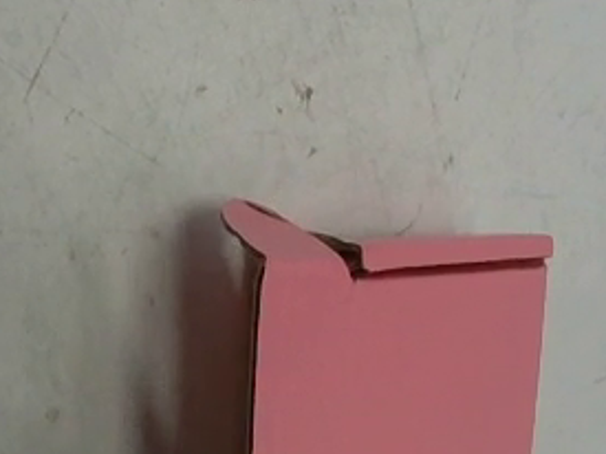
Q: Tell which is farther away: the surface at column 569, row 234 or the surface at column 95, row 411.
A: Probably the surface at column 569, row 234.
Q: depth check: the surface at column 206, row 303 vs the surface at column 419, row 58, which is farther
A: I'd go with the surface at column 419, row 58.
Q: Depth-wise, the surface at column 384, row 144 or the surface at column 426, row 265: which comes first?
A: Pretty sure it's the surface at column 426, row 265.
